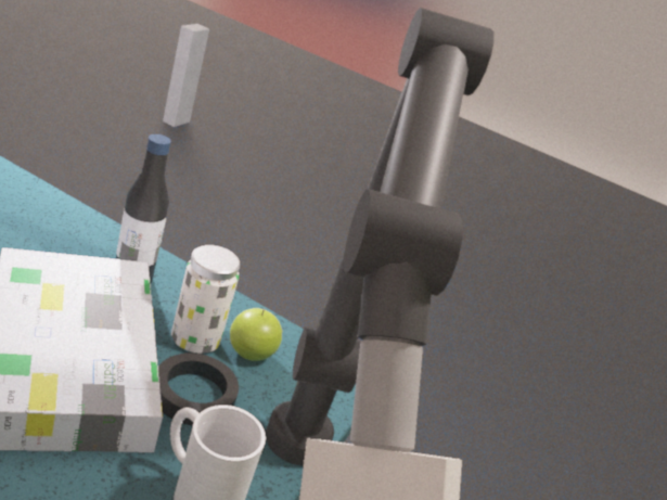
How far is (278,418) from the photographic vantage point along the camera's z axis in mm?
868

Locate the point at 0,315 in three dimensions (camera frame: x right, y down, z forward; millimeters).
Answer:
(-396, 78, 840)

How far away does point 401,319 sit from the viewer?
0.476 m

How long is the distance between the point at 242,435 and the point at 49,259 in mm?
392

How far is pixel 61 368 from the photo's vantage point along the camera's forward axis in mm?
798

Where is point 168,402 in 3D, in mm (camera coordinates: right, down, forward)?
(-197, 183, 854)

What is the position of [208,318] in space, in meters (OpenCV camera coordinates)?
(-0.164, 0.090, 0.942)

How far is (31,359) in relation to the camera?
31.32 inches

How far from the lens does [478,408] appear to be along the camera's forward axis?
2.409 metres

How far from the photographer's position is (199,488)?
71.9 cm

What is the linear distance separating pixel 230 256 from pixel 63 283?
0.722 feet

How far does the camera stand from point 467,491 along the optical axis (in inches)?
81.30

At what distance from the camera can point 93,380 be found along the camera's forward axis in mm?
798

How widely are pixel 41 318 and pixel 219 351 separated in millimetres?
245

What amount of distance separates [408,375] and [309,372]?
0.338 m

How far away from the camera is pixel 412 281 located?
484mm
